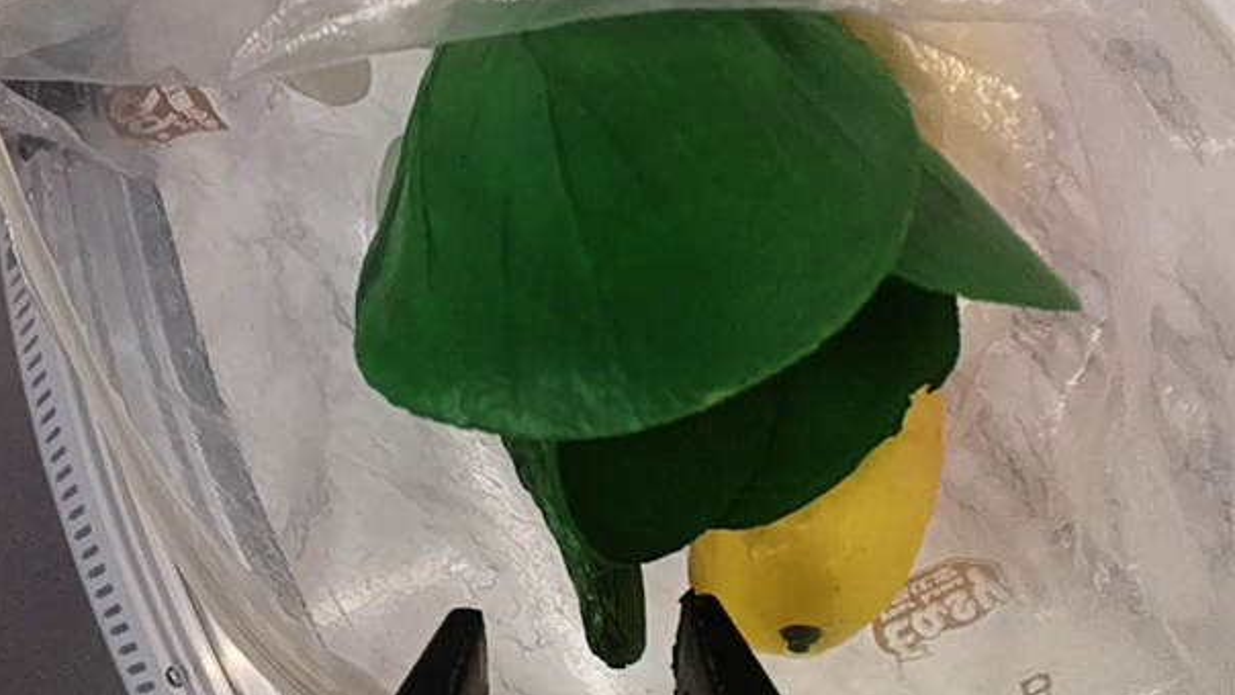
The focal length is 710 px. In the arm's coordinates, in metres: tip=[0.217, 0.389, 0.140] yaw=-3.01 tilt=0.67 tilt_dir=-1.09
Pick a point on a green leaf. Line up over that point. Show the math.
Green leaf: pixel (643, 209)
Spot straight below the gripper: (592, 612)
Offset right in the image ~ 0.015 m
Offset up in the image ~ 0.055 m
Image right, in the arm's axes = (cos(yaw), sin(yaw)) = (cos(-3.01), sin(-3.01)) = (-0.991, -0.131)
Image up, in the arm's axes = (-sin(yaw), cos(yaw)) = (0.131, -0.991)
Move = offset right * image right + offset up * image up = 0.015 * (-0.991, -0.131) + 0.055 * (0.131, -0.991) = (-0.008, -0.056) m
Goal = tip + move = (0.217, 0.389) + (-0.008, -0.056) = (0.209, 0.333) m
Length of the move = sqrt((-0.008)**2 + (-0.056)**2) = 0.057 m
Lined up already (within 0.02 m)? 0.057 >= 0.02, so no
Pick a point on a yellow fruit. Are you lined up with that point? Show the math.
Yellow fruit: pixel (800, 581)
Spot straight below the gripper: (592, 612)
Offset right in the image ~ 0.034 m
Offset up in the image ~ 0.004 m
Image right, in the arm's axes = (cos(yaw), sin(yaw)) = (cos(-3.01), sin(-3.01)) = (-0.991, -0.131)
Image up, in the arm's axes = (-sin(yaw), cos(yaw)) = (0.131, -0.991)
Move = offset right * image right + offset up * image up = 0.034 * (-0.991, -0.131) + 0.004 * (0.131, -0.991) = (-0.033, -0.008) m
Goal = tip + move = (0.217, 0.389) + (-0.033, -0.008) = (0.184, 0.381) m
Length of the move = sqrt((-0.033)**2 + (-0.008)**2) = 0.034 m
Lined up (within 0.02 m)? 0.034 >= 0.02, so no
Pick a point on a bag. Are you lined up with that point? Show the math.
Bag: pixel (1045, 66)
Spot straight below the gripper: (592, 612)
Offset right in the image ~ 0.142 m
Offset up in the image ~ 0.141 m
Image right, in the arm's axes = (cos(yaw), sin(yaw)) = (cos(-3.01), sin(-3.01)) = (-0.991, -0.131)
Image up, in the arm's axes = (-sin(yaw), cos(yaw)) = (0.131, -0.991)
Move = offset right * image right + offset up * image up = 0.142 * (-0.991, -0.131) + 0.141 * (0.131, -0.991) = (-0.122, -0.158) m
Goal = tip + move = (0.217, 0.389) + (-0.122, -0.158) = (0.095, 0.231) m
Length of the move = sqrt((-0.122)**2 + (-0.158)**2) = 0.200 m
Lined up (within 0.02 m)? 0.200 >= 0.02, so no
